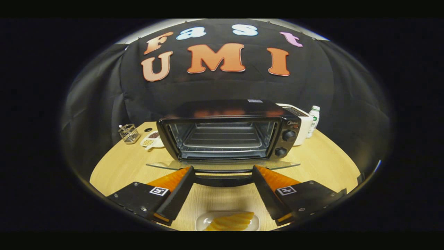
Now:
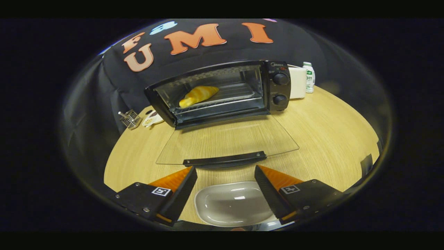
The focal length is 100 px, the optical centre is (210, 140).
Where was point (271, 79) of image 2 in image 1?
[281, 136]
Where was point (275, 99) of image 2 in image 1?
[277, 152]
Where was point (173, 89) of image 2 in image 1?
[184, 126]
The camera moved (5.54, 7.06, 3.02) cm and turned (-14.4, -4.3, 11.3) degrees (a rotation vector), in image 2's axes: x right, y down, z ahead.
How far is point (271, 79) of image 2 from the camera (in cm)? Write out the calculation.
Same point in image 1: (281, 136)
Lens distortion: too large to triangulate
Estimated depth ≈ 18.8 cm
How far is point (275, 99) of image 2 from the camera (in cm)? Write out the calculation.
Same point in image 1: (277, 152)
Lens distortion: too large to triangulate
Estimated depth ≈ 24.6 cm
